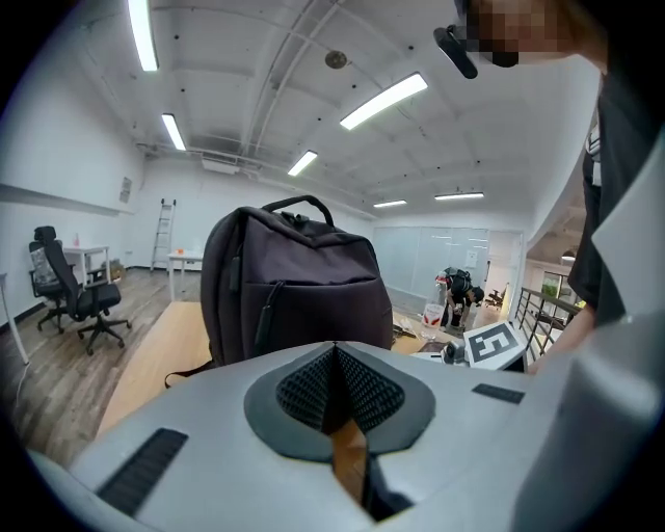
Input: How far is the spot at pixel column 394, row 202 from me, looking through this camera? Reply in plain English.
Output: Depth: 4.63 meters.
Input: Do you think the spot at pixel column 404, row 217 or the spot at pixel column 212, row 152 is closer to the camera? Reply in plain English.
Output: The spot at pixel column 212, row 152 is closer to the camera.
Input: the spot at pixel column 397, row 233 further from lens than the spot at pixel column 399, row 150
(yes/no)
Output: yes
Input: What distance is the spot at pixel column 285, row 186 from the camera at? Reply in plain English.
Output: The spot at pixel column 285, row 186 sits about 4.21 meters away.
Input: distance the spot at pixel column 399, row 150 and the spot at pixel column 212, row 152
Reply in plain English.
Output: That's roughly 4.41 meters.
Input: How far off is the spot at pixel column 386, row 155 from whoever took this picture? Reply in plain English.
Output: 3.45 meters.
